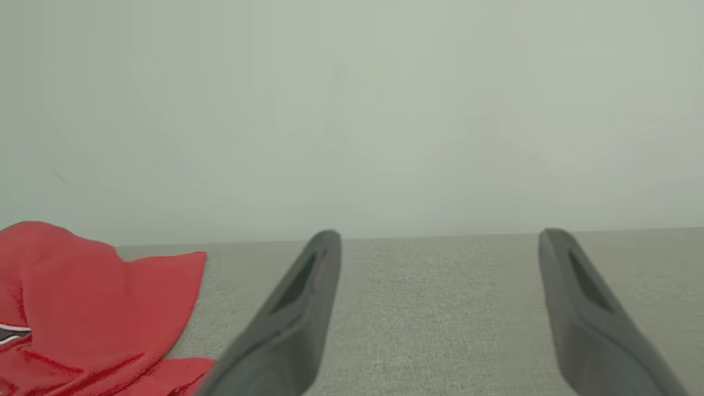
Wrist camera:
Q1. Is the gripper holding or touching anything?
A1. The gripper appears open and empty, with nothing between its fingers.

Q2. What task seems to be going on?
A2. Possibly handling or folding cloth

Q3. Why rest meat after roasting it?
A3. Resting helps the meat keep its juices when it is cut.

Q4. distance from camera to the spot at (12,3) in m?
A4. 0.577

Q5. between the spot at (513,274) and the spot at (636,123) which is further from camera
A5. spot at (636,123)

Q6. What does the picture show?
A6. Two grey gripper fingers reach over a plain greyish surface in front of a pale wall, with a crumpled red cloth at the left.

Q7. For this image, determine the depth of the garment located at (76,304). I need it in m.
A7. 0.366

